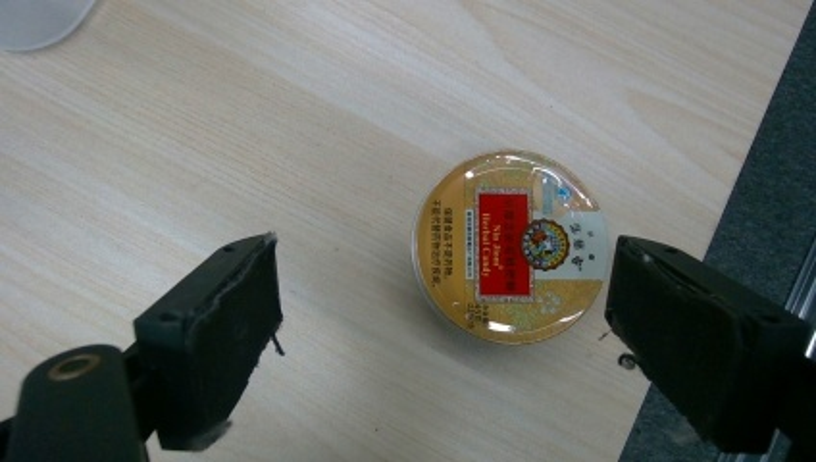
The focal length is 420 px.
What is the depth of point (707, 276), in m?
0.07
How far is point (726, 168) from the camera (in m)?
0.18
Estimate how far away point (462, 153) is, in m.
0.17
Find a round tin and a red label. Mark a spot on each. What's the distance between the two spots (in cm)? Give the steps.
Round tin: pixel (510, 245), depth ≈ 14.6 cm
Red label: pixel (505, 270), depth ≈ 14.4 cm
Offset across the image ≈ 0.9 cm
Depth offset = 14.6 - 14.4 = 0.2 cm
Straight-line distance = √(offset across the image² + depth offset²) = √(0.9² + 0.2²) = 0.9 cm
